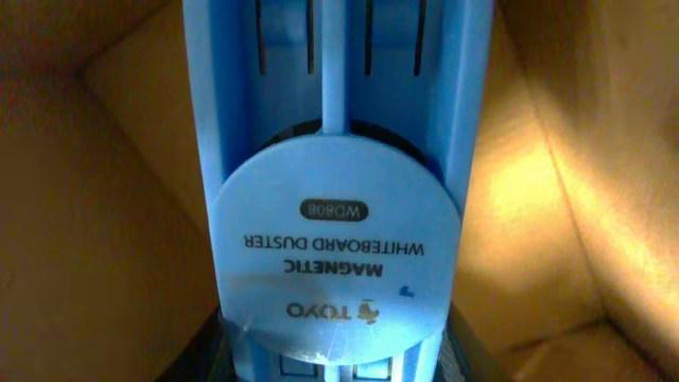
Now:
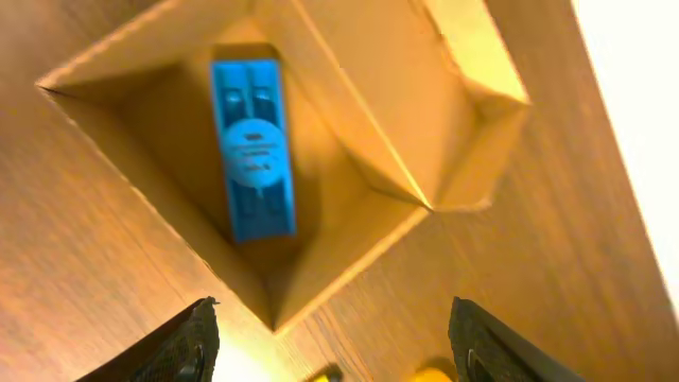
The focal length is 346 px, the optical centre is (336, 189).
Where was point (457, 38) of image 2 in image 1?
out of view
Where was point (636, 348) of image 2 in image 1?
out of view
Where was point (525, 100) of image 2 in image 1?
out of view
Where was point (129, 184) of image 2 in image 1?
out of view
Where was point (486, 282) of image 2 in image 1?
out of view
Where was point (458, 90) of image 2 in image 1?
out of view
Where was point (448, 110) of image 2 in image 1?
out of view
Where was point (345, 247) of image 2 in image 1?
out of view
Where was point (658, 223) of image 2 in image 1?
out of view
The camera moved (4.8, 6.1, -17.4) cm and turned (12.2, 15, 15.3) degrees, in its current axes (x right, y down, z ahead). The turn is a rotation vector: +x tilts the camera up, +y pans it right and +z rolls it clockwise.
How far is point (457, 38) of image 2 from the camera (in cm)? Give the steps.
Match in image 1: out of view, so can't triangulate
Estimated depth ≈ 28.0 cm
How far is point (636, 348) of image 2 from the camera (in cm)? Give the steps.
Match in image 1: out of view, so can't triangulate
Estimated depth ≈ 47.1 cm
